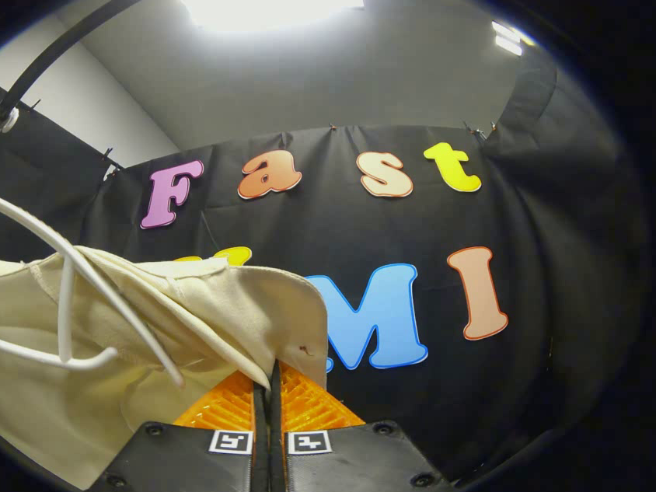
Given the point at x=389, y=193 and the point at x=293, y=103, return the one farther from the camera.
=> Between the point at x=389, y=193 and the point at x=293, y=103, the object deeper in the scene is the point at x=293, y=103.
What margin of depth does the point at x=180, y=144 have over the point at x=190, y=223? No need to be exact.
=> From the camera, the point at x=180, y=144 is more distant than the point at x=190, y=223 by 1.6 meters.
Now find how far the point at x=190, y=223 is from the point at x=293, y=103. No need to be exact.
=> The vector from the point at x=293, y=103 to the point at x=190, y=223 has a length of 2.0 meters.
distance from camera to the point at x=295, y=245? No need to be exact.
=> Judging by eye, the point at x=295, y=245 is 0.7 meters from the camera.
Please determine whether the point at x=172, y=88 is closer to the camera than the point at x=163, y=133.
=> Yes
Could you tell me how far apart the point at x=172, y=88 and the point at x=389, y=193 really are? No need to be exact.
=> The distance of the point at x=172, y=88 from the point at x=389, y=193 is about 2.4 meters.
